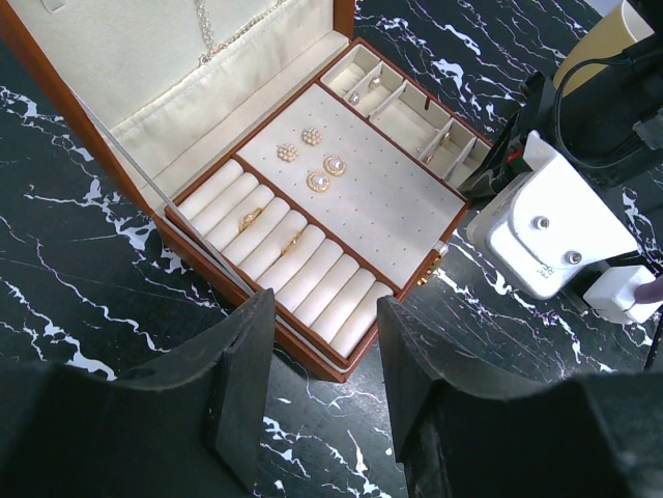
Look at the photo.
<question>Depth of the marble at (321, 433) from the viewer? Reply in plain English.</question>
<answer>The range from the camera to the marble at (321, 433) is 31.7 cm.</answer>
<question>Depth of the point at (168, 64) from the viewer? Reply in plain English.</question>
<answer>The range from the camera to the point at (168, 64) is 23.2 cm.</answer>
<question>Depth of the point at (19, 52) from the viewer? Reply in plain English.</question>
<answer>The range from the camera to the point at (19, 52) is 16.3 cm.</answer>
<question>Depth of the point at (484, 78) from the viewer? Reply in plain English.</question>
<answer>The range from the camera to the point at (484, 78) is 46.2 cm.</answer>
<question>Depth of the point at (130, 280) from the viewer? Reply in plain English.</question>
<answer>The range from the camera to the point at (130, 280) is 31.0 cm.</answer>
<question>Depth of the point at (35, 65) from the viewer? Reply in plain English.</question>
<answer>The range from the camera to the point at (35, 65) is 16.5 cm.</answer>
